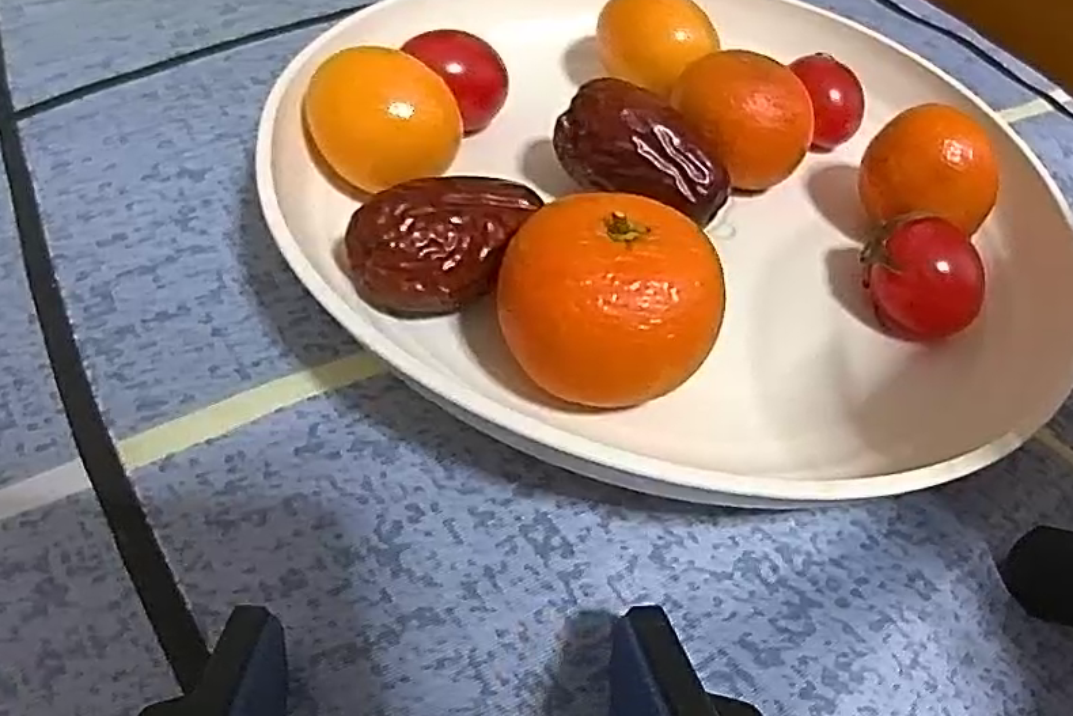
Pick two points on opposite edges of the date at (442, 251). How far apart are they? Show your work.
Actual size ≈ 2.7 cm
Endpoints: (442, 177), (442, 315)
Apparent size = 315 - 177 = 138 px
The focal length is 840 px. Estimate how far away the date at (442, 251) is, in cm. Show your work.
Depth = focal length · actual size / apparent size = 840 · 2.7 / 138 = 16.4 cm
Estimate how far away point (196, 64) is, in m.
0.247
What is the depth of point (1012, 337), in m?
0.152
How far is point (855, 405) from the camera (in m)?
0.151
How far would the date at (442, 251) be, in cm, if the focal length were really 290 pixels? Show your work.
Depth = focal length · actual size / apparent size = 290 · 2.7 / 138 = 5.7 cm
